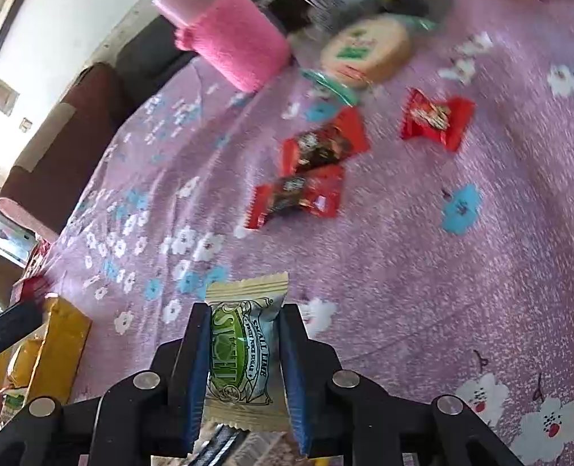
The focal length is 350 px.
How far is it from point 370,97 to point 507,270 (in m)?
0.156

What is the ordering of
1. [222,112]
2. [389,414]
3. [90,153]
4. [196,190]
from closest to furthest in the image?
[389,414]
[196,190]
[222,112]
[90,153]

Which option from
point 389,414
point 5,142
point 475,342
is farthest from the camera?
point 5,142

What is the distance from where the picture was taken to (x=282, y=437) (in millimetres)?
124

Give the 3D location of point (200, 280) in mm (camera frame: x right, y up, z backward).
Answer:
(-61, -34, -241)

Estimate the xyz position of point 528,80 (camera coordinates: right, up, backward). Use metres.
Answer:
(0.135, 0.080, -0.144)

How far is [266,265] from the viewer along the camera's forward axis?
211 mm

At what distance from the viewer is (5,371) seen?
367 mm

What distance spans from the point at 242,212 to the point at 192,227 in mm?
51

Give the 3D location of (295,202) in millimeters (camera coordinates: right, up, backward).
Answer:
(5, 18, -209)

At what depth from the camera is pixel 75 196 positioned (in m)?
1.387

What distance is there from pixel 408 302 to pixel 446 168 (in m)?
0.072

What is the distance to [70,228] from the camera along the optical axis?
52.3 centimetres

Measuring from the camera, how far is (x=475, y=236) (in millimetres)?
139

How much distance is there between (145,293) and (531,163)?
0.289 meters

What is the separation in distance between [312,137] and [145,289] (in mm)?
188

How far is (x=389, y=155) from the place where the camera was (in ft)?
0.638

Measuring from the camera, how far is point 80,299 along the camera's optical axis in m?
0.356

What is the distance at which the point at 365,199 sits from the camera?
0.191 meters

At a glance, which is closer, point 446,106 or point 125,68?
point 446,106

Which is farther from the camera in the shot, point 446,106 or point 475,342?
point 446,106

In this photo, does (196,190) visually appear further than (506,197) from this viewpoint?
Yes

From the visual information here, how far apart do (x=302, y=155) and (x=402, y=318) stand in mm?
127
